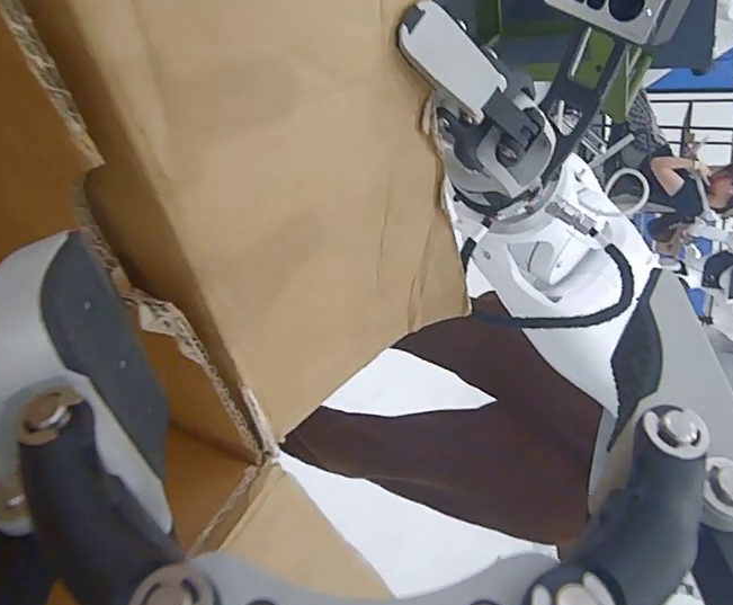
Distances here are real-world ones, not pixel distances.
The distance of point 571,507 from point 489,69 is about 68.4 cm.
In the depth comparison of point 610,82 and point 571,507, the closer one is point 610,82.
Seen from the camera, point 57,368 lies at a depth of 8.9 cm.
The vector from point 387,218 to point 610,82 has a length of 16.7 cm.
